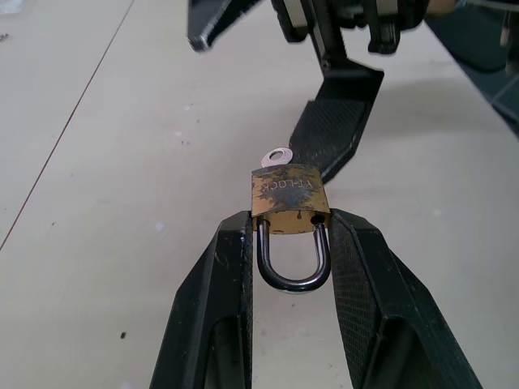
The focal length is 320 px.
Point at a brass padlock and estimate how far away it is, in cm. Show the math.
Pixel: (289, 196)
Opposite edges: (253, 220), (328, 219)
Size in pixels = sqrt((328 - 253)^2 + (220 - 219)^2) = 75 px
True size: about 2.2 cm
Distance = focal length * true size / size in pixels = 320 * 2.2 / 75 = 9.4 cm
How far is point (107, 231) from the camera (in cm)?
21.0
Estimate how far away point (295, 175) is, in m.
0.10
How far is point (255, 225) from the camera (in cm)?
9.7
